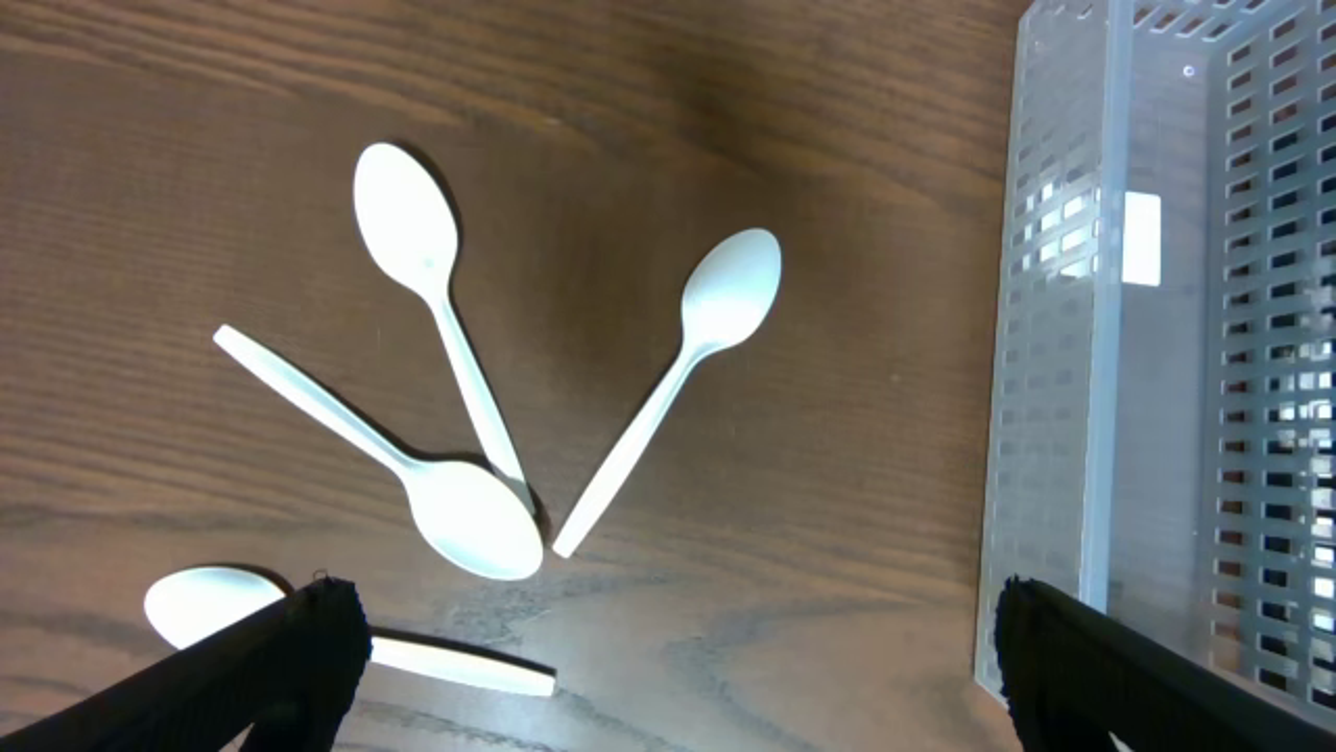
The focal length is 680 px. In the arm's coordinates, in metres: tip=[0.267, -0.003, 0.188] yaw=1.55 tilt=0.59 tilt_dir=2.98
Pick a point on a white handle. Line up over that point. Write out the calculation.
White handle: at (276, 372)
Spot straight below the gripper: (624, 511)
Gap right in the picture ≈ -0.149 m
Gap up in the picture ≈ 0.056 m
Picture right, in the arm's axes = (cos(yaw), sin(yaw)) = (cos(1.55), sin(1.55)) = (0.021, 1.000)
Picture up, in the arm's axes = (-sin(yaw), cos(yaw)) = (-1.000, 0.021)
Move = gap right × picture right + gap up × picture up = -0.149 × (0.021, 1.000) + 0.056 × (-1.000, 0.021) = (-0.059, -0.148) m
Goal = tip + move = (0.267, -0.003) + (-0.059, -0.148) = (0.208, -0.151) m
Length of the move = √((-0.059)² + (-0.148)²) = 0.159 m
Lined up before moving (within 0.02 m)? 0.159 ≥ 0.02, so no
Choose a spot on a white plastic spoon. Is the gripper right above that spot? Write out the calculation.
White plastic spoon: at (731, 291)
Spot straight below the gripper: (624, 511)
Gap right in the picture ≈ 0.045 m
Gap up in the picture ≈ 0.097 m
Picture right, in the arm's axes = (cos(yaw), sin(yaw)) = (cos(1.55), sin(1.55)) = (0.021, 1.000)
Picture up, in the arm's axes = (-sin(yaw), cos(yaw)) = (-1.000, 0.021)
Move = gap right × picture right + gap up × picture up = 0.045 × (0.021, 1.000) + 0.097 × (-1.000, 0.021) = (-0.096, 0.047) m
Goal = tip + move = (0.267, -0.003) + (-0.096, 0.047) = (0.171, 0.044) m
Length of the move = √((-0.096)² + 0.047²) = 0.107 m
Lined up (within 0.02 m)? 0.107 ≥ 0.02, so no
